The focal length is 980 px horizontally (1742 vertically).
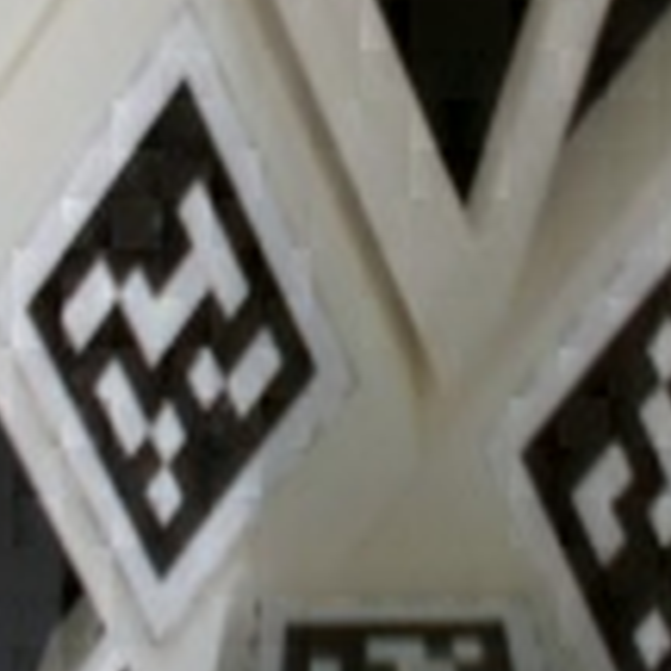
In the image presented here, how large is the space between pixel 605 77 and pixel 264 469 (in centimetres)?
11.4

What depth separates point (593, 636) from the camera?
94 millimetres

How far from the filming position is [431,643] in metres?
0.08

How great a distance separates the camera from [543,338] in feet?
0.30

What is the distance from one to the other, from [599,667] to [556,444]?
13 mm

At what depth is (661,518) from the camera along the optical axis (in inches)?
3.62

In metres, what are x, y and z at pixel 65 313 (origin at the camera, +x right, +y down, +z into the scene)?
(-0.025, -0.001, 0.091)

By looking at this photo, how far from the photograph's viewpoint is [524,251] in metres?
0.10

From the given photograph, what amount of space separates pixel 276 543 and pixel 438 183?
0.03m

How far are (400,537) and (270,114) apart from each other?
26 mm

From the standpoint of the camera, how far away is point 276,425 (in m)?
0.09

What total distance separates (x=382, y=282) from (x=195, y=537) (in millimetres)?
23

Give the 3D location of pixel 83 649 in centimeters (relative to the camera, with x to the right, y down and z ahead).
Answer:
(-4.6, 3.3, 17.9)

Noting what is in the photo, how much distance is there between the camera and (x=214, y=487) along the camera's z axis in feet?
0.31

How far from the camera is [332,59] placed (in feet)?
0.31

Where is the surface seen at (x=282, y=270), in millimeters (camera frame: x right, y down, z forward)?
(-5, -3, 90)

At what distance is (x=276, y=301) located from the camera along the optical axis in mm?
91

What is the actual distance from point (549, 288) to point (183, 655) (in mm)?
40
